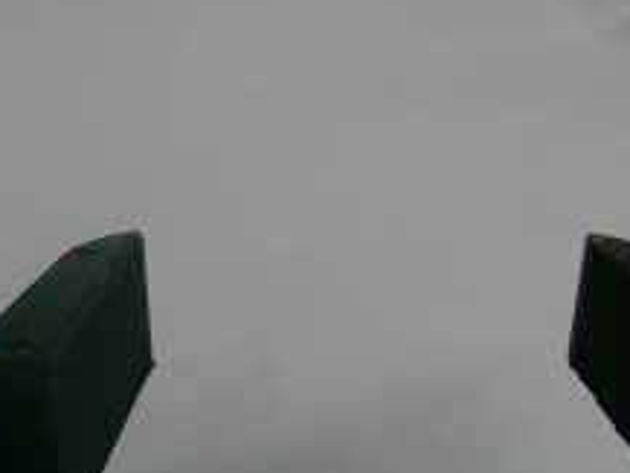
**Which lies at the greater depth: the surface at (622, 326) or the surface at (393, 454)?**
the surface at (393, 454)

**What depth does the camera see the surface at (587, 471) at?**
approx. 16.4 centimeters

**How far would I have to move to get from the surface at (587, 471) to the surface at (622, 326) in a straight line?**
approx. 9.1 centimeters

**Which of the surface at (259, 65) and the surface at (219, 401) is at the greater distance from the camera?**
the surface at (259, 65)

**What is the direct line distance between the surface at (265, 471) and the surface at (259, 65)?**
approx. 18.6 centimeters

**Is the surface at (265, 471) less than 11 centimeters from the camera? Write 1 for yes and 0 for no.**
0

